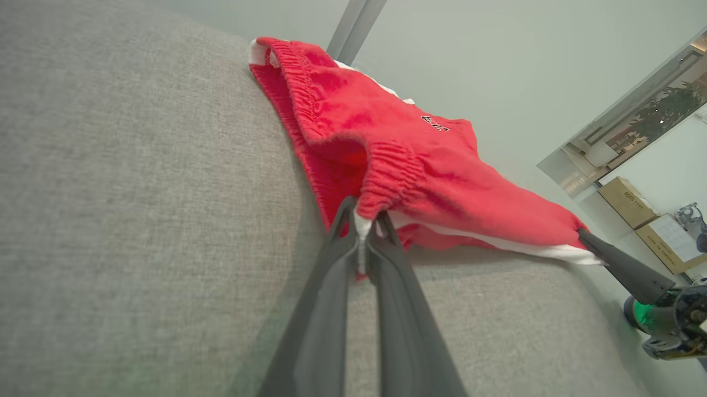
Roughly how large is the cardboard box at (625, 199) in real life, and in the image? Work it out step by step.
Actual size ≈ 49.2 cm
Endpoints: (609, 182), (647, 222)
Size in the image = sqrt((647 - 609)^2 + (222 - 182)^2) = 55 px
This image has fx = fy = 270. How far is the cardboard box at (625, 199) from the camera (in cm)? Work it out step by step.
Depth = focal length * actual size / size in the image = 270 * 49.2 / 55 = 241.5 cm
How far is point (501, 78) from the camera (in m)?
0.688
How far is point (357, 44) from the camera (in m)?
0.553
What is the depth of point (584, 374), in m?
0.166
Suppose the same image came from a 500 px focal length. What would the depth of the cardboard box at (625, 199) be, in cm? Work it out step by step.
Depth = focal length * actual size / size in the image = 500 * 49.2 / 55 = 447.3 cm
